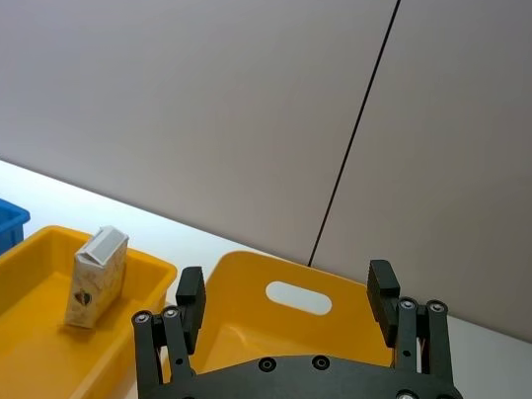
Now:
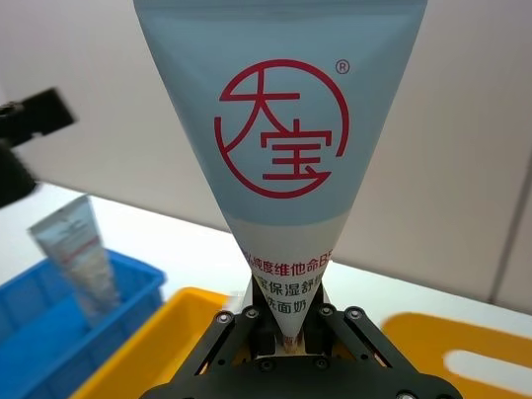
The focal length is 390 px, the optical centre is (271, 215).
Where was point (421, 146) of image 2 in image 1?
[270, 135]
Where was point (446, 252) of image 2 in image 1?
[280, 223]
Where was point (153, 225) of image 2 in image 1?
[10, 175]
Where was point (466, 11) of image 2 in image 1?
[309, 41]
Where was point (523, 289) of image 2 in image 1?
[329, 255]
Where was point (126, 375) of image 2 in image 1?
out of view
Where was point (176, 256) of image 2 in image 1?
[35, 205]
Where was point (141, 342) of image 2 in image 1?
[3, 266]
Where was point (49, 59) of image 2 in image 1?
out of view
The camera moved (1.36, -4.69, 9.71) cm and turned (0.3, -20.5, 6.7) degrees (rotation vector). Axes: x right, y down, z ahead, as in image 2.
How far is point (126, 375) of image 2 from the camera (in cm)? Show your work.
Same point in image 1: out of view, so can't triangulate
Depth by eye ~ 37.9 cm
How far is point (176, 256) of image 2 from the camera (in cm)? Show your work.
Same point in image 1: (35, 205)
Lens distortion: small
With the camera's turn undone = (35, 205) rotated by (-0.3, 20.5, -6.7) degrees = (198, 225)
Parallax in y = 225 - 256 = -31 px
Pixels from centre = 225 - 215 = 10 px
Depth = (focal length * move down - pixels from centre * move ahead) / parallax = (390 * (-4.69) - 10 * 9.71) / (-31) = (-1829.1 - 97.1) / (-31) = -1926.2 / (-31) = 62.1 cm
